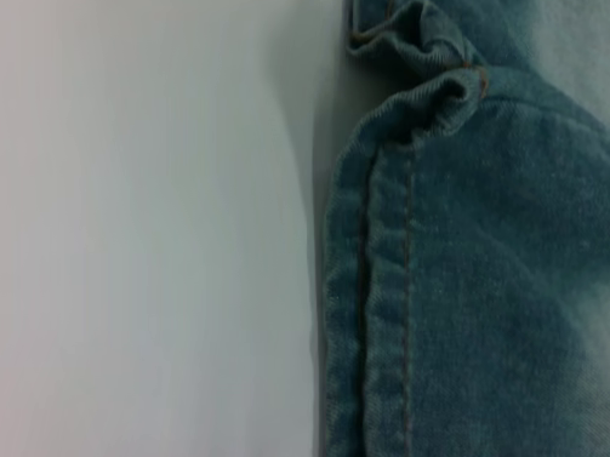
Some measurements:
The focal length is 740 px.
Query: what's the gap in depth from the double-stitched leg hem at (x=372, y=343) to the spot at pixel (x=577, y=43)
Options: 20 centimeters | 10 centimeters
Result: 10 centimeters
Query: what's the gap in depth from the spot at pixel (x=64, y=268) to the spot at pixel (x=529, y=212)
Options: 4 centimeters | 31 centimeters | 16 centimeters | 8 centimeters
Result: 8 centimeters
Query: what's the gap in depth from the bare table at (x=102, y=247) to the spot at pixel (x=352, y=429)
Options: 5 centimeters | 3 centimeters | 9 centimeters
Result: 3 centimeters
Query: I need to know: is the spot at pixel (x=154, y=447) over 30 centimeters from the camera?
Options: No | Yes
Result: No
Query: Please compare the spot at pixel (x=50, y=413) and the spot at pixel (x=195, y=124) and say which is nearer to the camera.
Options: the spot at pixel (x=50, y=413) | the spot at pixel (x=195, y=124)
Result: the spot at pixel (x=50, y=413)
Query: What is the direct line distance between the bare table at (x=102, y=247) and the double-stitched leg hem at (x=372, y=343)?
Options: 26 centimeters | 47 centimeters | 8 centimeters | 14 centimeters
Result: 8 centimeters
